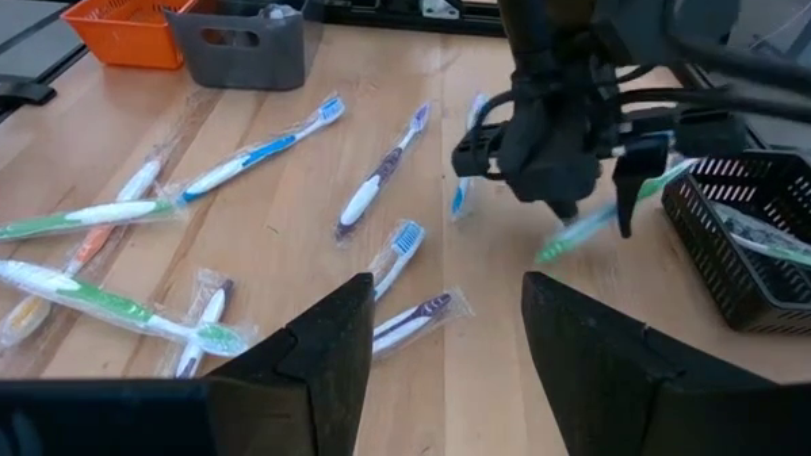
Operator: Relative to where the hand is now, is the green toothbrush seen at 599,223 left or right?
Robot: right
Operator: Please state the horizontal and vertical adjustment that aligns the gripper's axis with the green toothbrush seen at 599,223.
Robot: right: 0.138 m, down: 0.069 m
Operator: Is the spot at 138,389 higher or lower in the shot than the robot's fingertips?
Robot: lower
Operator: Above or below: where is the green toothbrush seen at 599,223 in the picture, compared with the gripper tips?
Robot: above
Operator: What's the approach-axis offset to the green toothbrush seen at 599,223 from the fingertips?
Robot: 0.217 m
